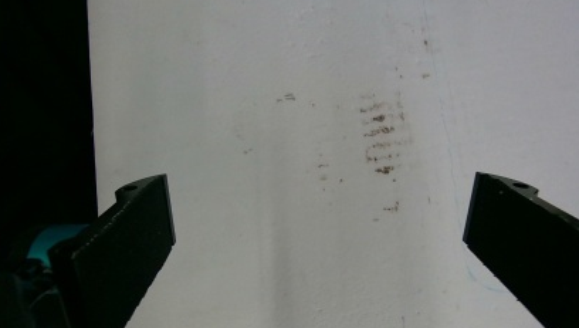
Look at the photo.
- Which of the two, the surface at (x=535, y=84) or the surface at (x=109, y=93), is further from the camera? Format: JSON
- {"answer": "surface at (x=535, y=84)"}
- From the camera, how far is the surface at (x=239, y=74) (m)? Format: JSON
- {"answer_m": 0.264}
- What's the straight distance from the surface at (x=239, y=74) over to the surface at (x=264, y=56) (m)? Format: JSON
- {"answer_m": 0.028}
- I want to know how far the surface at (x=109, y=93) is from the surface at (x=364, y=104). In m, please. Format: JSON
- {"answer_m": 0.215}
